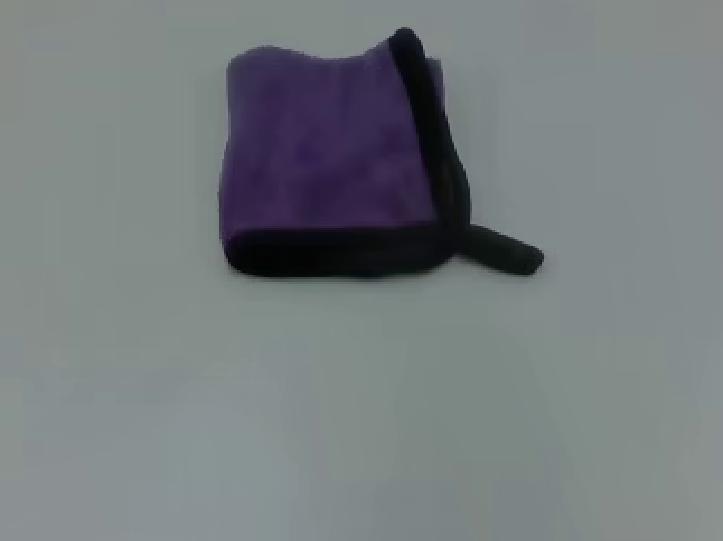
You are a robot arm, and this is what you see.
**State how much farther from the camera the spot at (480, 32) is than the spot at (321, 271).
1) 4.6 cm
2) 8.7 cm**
2)

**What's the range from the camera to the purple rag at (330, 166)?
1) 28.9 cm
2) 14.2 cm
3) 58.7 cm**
3)

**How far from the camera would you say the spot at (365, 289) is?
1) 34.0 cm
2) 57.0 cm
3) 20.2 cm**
2)

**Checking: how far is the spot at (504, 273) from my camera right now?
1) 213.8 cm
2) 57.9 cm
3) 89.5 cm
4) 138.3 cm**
2)

